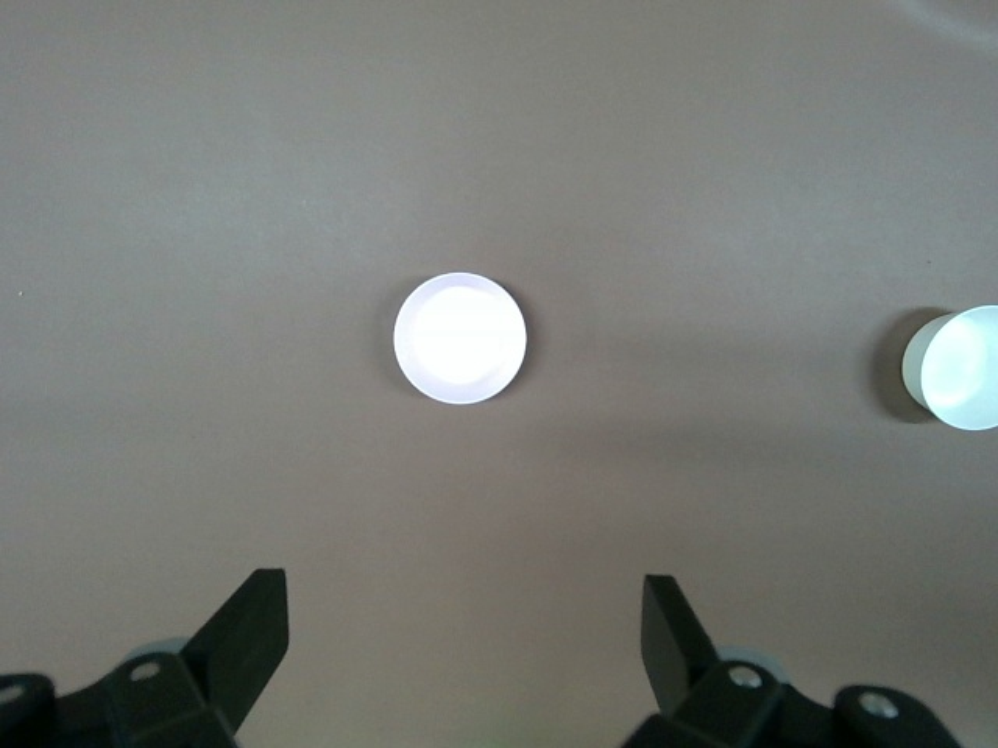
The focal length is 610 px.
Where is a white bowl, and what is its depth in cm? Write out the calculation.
Location: (959, 366)
Opposite edges: (949, 314), (949, 424)
Apparent size = 424 - 314 = 110 px
Physical size ≈ 10.5 cm
Distance = focal length × physical size / apparent size = 610 × 10.5 / 110 = 58.2 cm
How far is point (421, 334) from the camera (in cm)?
58.0
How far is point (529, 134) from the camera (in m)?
0.561
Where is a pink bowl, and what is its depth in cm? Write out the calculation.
Location: (460, 337)
Opposite edges: (393, 338), (527, 338)
Apparent size = 527 - 393 = 134 px
Physical size ≈ 12.4 cm
Distance = focal length × physical size / apparent size = 610 × 12.4 / 134 = 56.4 cm
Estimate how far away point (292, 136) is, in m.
0.556
